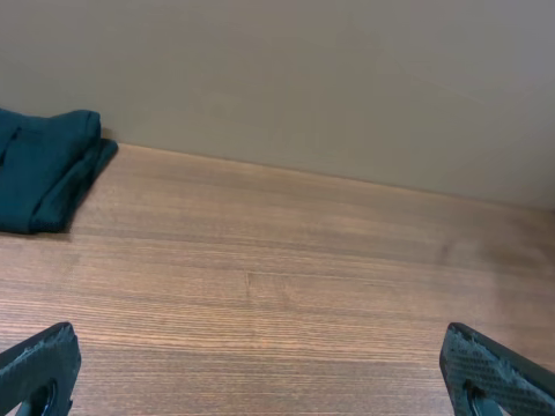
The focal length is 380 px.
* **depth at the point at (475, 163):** 0.677 meters.
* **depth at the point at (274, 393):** 0.274 meters.
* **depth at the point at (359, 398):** 0.288 meters.
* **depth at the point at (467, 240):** 0.573 meters.
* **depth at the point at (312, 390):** 0.285 meters.
